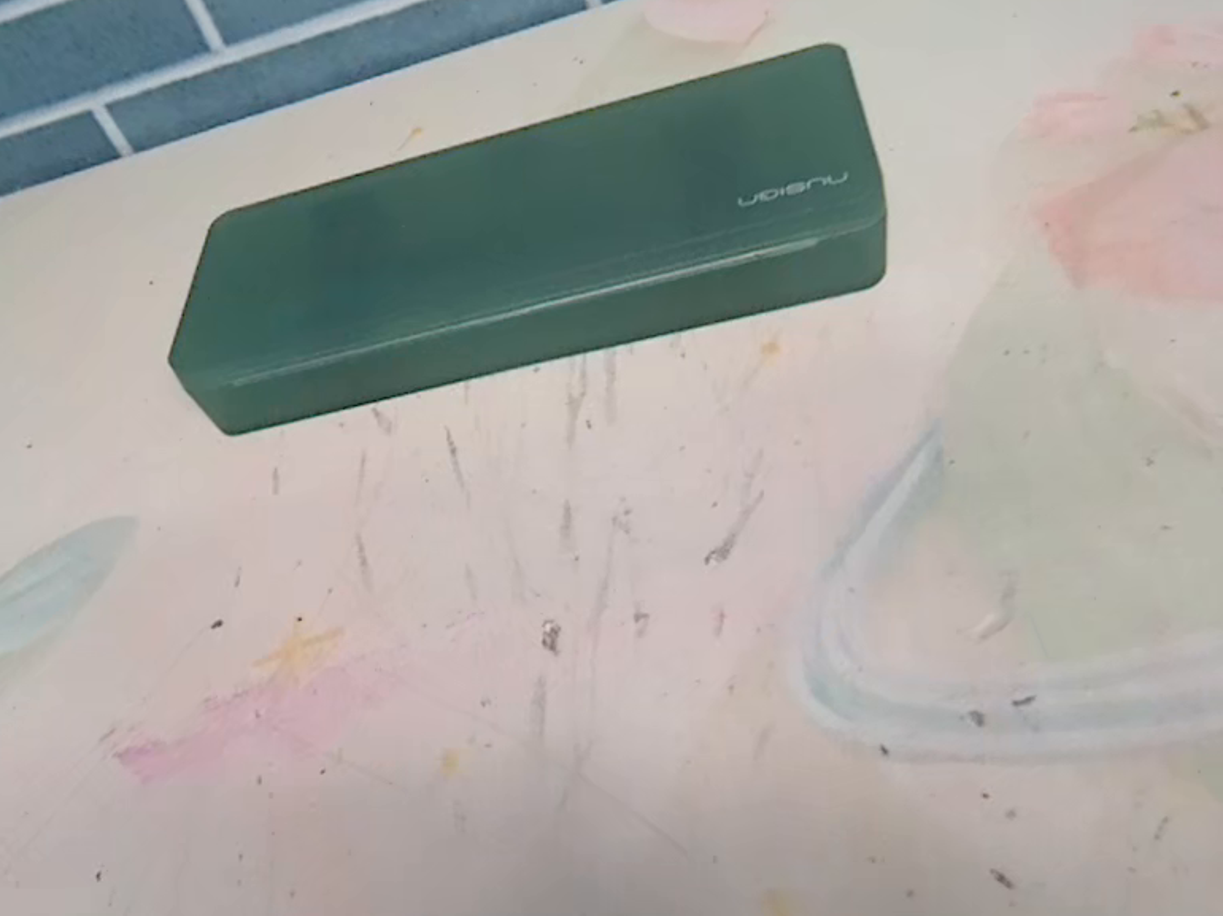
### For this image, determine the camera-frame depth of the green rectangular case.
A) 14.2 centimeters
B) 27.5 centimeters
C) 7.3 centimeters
B

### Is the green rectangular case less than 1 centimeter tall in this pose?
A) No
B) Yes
A

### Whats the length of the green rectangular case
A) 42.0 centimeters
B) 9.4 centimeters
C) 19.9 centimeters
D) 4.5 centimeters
C

